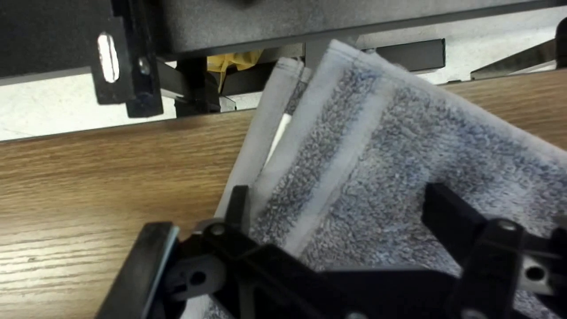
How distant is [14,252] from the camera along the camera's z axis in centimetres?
19.6

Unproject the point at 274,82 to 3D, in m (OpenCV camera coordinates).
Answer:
(-0.006, -0.040, 0.167)

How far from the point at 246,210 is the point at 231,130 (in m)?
0.058

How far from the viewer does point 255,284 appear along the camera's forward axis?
0.089 m

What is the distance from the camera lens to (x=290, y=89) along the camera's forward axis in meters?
0.166

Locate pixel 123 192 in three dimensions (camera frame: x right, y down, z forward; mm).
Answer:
(-93, 18, 188)

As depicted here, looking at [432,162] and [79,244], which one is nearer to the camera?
[432,162]

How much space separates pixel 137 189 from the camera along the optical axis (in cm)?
18.7

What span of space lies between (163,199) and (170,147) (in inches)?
1.20

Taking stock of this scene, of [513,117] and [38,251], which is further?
[38,251]

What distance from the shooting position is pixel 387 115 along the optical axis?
158 millimetres

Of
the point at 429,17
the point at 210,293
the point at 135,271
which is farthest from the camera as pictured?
the point at 429,17

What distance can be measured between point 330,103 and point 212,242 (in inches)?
3.50

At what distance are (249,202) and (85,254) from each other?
113 millimetres

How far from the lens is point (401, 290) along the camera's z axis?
88 mm

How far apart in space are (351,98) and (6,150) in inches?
7.91

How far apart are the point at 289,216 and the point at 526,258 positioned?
98 mm

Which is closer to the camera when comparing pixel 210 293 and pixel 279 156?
pixel 210 293

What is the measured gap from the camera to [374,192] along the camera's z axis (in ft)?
0.533

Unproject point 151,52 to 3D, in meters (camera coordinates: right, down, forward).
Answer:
(-0.070, -0.057, 0.172)

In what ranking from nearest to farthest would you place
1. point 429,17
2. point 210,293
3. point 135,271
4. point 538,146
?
point 135,271 < point 210,293 < point 538,146 < point 429,17

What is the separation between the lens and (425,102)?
0.511 feet

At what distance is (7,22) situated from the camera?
18.7cm
